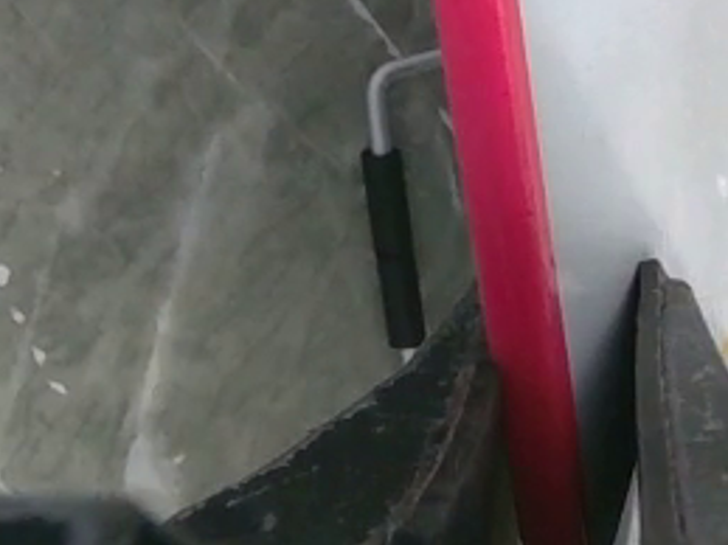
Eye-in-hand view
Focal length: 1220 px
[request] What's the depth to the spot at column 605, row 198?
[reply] 12.6 centimeters.
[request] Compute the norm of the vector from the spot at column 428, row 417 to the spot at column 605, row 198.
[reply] 4.0 centimeters.
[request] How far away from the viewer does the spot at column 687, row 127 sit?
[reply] 15.5 centimeters.
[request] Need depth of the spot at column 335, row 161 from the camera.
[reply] 31.1 centimeters.
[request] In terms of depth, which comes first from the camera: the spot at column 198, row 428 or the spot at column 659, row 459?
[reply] The spot at column 659, row 459.
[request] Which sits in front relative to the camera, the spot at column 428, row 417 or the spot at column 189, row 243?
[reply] The spot at column 428, row 417.
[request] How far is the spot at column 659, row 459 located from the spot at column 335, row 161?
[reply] 22.9 centimeters.
